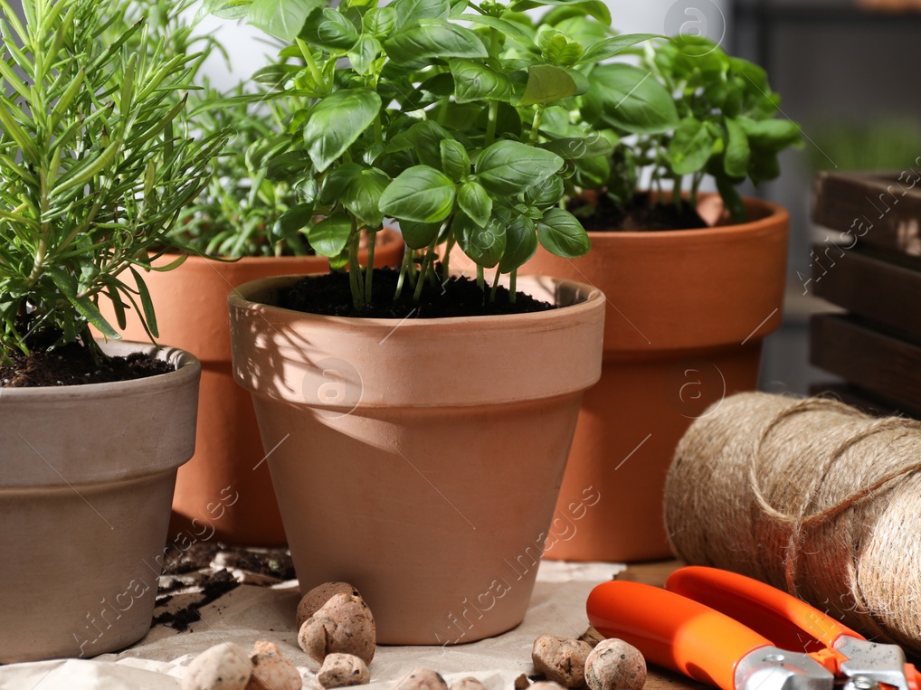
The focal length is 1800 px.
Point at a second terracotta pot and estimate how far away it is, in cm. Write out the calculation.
Location: (419, 448)
Opposite edges: (271, 279), (532, 592)
Size in pixels = sqrt((532 - 271)^2 + (592 - 279)^2) = 408 px
Physical size: about 15.0 cm
Distance = focal length * physical size / size in pixels = 1800 * 15.0 / 408 = 66.2 cm
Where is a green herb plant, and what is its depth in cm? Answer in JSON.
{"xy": [33, 144], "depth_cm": 63.4}
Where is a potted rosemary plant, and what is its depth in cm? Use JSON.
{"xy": [26, 278], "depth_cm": 64.8}
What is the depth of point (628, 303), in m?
0.77
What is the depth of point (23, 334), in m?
0.67
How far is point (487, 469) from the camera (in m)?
0.67
